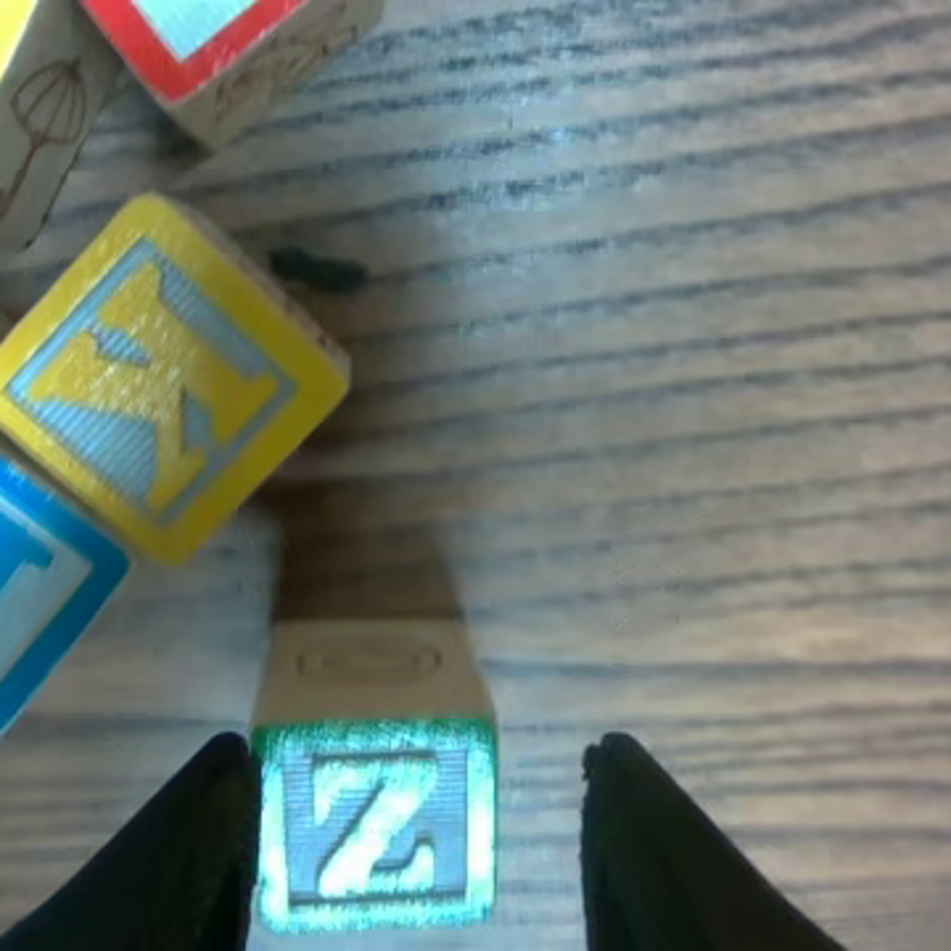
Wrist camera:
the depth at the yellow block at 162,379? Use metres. roughly 0.094 metres
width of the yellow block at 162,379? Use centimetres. roughly 3.0 centimetres
